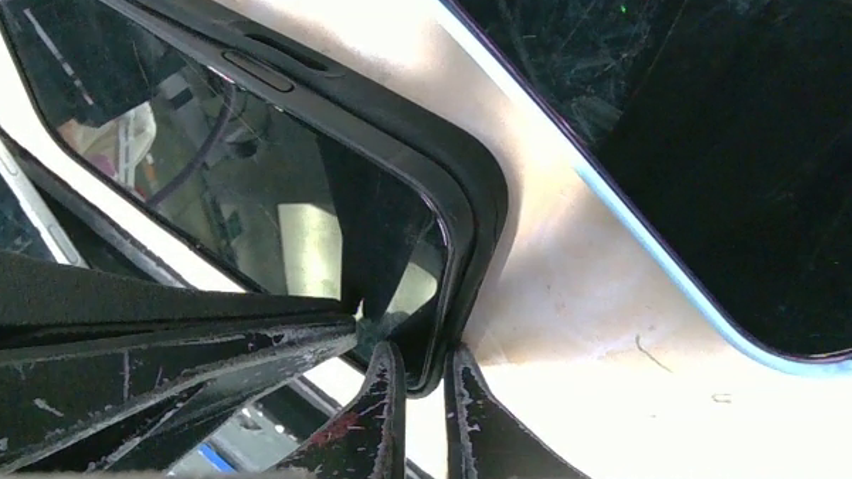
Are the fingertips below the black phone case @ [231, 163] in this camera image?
Yes.

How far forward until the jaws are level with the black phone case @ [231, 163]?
Around 2.3 centimetres.

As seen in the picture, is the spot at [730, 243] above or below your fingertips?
Above.

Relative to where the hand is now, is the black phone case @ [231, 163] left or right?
Left.

